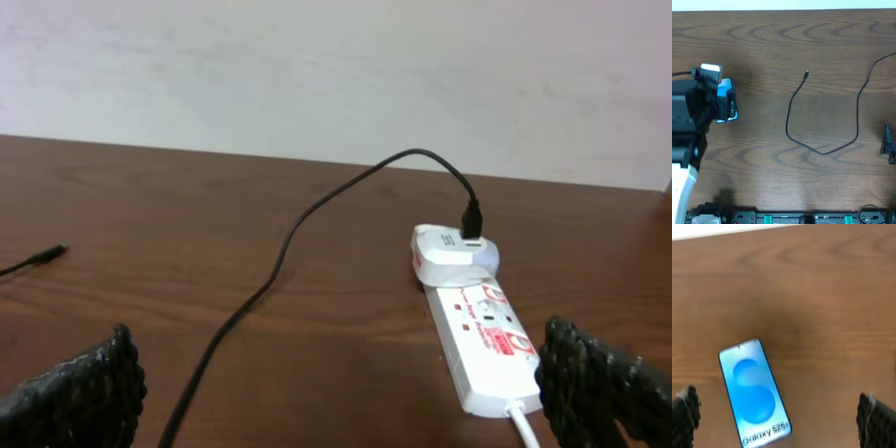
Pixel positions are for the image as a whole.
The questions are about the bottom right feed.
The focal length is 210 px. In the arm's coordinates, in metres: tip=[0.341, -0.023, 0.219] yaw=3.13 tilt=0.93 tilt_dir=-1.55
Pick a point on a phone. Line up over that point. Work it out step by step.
Phone: at (755, 392)
Spot straight below the gripper: (785, 428)
Gap right in the image ≈ -0.045 m
Gap up in the image ≈ 0.049 m
Image right, in the arm's axes = (cos(yaw), sin(yaw)) = (cos(3.13), sin(3.13)) = (-1.000, 0.012)
Image up, in the arm's axes = (-sin(yaw), cos(yaw)) = (-0.012, -1.000)
Move = gap right * image right + gap up * image up = -0.045 * (-1.000, 0.012) + 0.049 * (-0.012, -1.000) = (0.044, -0.050) m
Target = tip + move = (0.341, -0.023) + (0.044, -0.050) = (0.385, -0.073) m
Length of the move = sqrt(0.044^2 + (-0.050)^2) = 0.067 m
Lined up before moving (within 0.02 m)? 0.067 >= 0.02, so no
